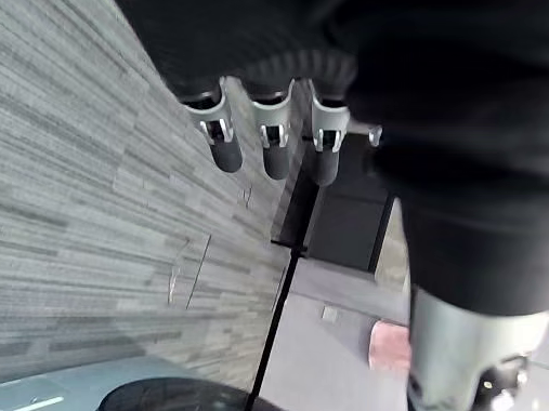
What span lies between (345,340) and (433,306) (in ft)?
6.345

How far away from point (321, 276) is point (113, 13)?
1.591 m

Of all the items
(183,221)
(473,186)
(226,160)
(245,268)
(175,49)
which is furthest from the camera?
(245,268)

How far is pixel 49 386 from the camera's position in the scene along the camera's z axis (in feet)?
2.376

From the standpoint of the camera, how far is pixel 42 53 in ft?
2.187

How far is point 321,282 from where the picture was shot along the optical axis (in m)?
1.954

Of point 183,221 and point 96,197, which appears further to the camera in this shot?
point 183,221

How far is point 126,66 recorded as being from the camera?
2.742 feet

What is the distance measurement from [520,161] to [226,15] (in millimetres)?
55

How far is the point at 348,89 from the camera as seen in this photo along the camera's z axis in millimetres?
61

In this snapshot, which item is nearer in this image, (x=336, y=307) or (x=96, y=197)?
(x=96, y=197)

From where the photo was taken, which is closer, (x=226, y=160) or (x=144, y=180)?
(x=226, y=160)

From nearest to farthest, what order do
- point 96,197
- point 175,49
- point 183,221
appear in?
point 175,49
point 96,197
point 183,221

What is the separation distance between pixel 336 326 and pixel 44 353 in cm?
144.2

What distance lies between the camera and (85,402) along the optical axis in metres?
0.702

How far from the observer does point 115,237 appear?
34.85 inches

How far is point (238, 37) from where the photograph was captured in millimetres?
67

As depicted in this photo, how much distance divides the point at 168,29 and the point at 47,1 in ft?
2.554

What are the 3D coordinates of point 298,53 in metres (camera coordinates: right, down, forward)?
(0.005, -0.029, 0.064)

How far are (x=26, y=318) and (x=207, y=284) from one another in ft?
2.133

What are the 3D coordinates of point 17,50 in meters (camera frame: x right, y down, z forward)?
(-0.448, -0.270, 0.630)

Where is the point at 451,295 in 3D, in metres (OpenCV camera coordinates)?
(0.031, 0.016, 0.055)

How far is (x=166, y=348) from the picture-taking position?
1.144 metres
